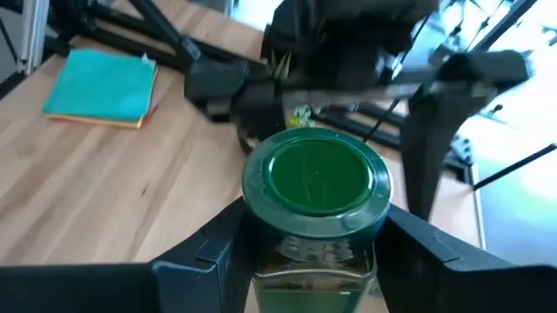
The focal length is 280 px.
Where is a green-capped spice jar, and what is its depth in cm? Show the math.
Pixel: (316, 179)
Endpoints: (253, 221), (383, 219)
Apparent size = sqrt((383 - 253)^2 + (221 - 219)^2) = 130 px
Actual size: about 3.5 cm
Distance from the camera = focal length * actual size / apparent size = 280 * 3.5 / 130 = 7.5 cm
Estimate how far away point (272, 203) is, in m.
0.076
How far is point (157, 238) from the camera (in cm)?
35.1
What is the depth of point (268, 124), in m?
0.149
